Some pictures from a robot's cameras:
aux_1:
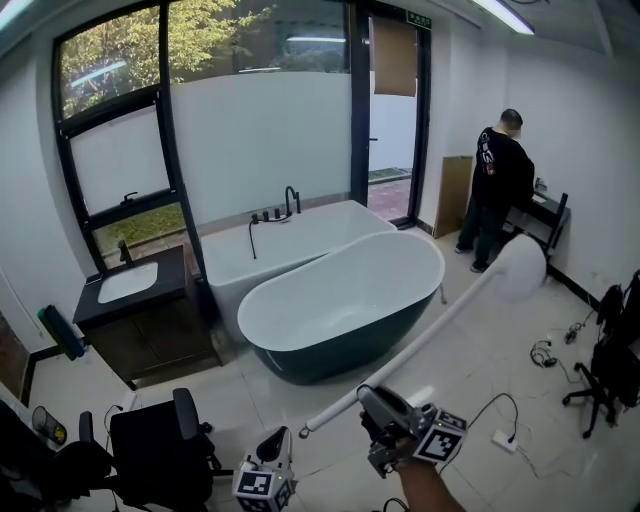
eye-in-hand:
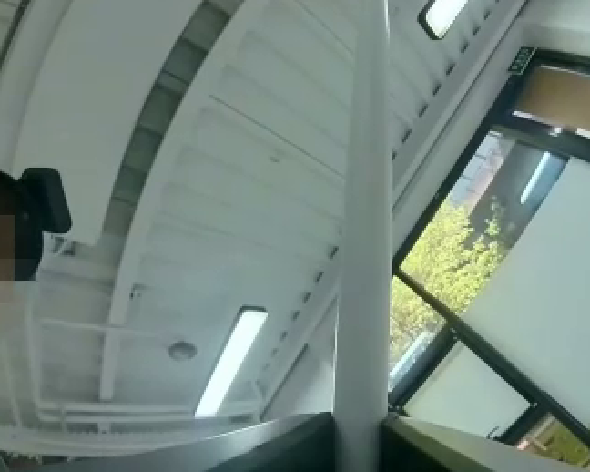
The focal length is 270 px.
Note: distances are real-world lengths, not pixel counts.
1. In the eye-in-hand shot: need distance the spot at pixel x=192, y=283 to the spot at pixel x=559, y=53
4.46 metres
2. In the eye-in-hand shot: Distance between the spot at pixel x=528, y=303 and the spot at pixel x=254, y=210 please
2.40 metres
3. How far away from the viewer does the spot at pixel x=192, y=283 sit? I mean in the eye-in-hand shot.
2.37 metres
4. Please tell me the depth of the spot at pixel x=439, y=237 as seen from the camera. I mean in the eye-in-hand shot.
2.53 metres
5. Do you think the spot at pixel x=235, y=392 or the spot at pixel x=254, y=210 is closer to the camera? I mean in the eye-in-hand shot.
the spot at pixel x=254, y=210
